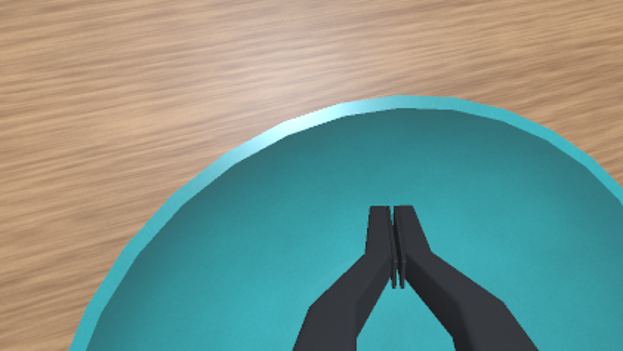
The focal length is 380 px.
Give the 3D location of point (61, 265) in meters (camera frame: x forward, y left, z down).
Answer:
(0.125, 0.073, 0.026)

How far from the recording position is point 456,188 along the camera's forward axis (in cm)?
11.5

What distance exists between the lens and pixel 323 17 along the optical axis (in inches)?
4.90

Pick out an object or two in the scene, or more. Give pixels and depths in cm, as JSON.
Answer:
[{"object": "bowl", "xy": [308, 227], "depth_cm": 12.0}]

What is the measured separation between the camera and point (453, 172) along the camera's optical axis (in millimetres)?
111

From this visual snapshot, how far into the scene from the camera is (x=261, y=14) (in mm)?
123

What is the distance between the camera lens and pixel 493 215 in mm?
118

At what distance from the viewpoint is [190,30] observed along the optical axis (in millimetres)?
123

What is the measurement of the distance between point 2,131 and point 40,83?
1.7cm

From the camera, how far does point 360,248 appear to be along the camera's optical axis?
125mm

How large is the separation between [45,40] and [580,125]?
0.601 feet

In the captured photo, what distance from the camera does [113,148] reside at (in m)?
0.124

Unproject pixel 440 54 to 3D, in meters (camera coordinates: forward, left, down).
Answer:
(0.127, -0.047, -0.043)
